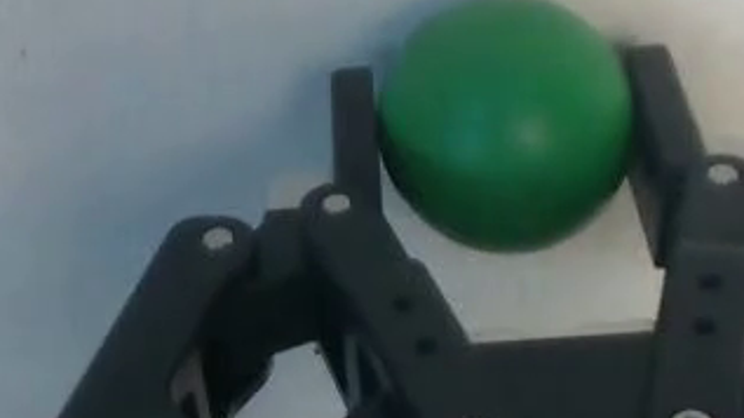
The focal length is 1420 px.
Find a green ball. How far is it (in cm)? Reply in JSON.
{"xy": [503, 118], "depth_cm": 23.4}
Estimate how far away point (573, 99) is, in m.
0.234
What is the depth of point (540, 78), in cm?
23.5
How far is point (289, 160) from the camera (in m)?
0.278
